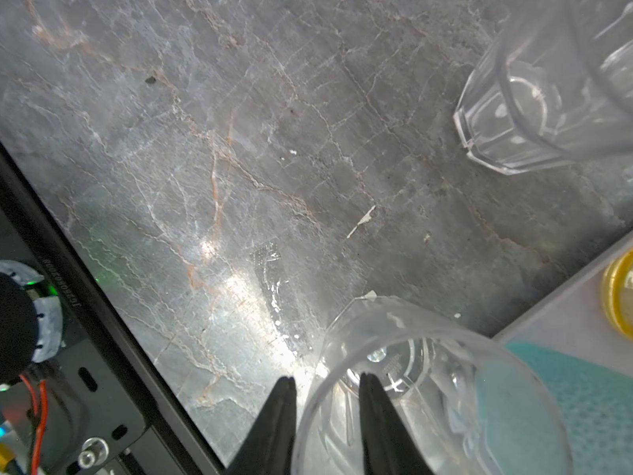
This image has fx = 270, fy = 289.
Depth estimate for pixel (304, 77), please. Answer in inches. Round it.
Around 7 inches
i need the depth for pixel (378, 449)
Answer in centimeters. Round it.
Around 6 centimeters
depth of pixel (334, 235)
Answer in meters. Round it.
Around 0.17 meters
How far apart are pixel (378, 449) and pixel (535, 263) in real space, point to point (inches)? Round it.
Around 6 inches
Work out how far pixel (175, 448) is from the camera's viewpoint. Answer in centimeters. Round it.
Around 17 centimeters
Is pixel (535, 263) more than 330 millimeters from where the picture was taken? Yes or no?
No
